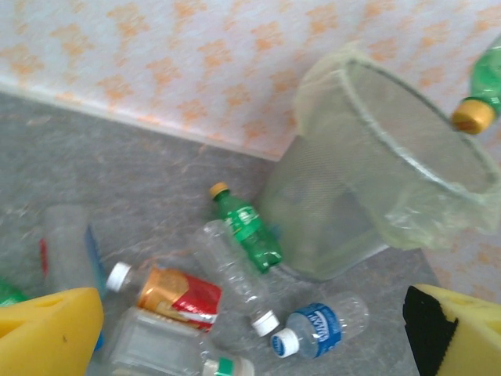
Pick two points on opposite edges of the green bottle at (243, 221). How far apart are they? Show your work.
Real size ≈ 15.9 cm
Edges: (216, 184), (274, 264)
Size in pixels = √((274 − 216)² + (264 − 184)²) = 99 px
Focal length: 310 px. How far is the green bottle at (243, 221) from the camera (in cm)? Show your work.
Distance from the camera = focal length × real size ÷ size in pixels = 310 × 15.9 ÷ 99 = 49.8 cm
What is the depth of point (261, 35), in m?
0.520
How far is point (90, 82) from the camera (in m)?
0.536
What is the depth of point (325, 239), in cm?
42.8
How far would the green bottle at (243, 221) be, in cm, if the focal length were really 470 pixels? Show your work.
Distance from the camera = focal length × real size ÷ size in pixels = 470 × 15.9 ÷ 99 = 75.5 cm
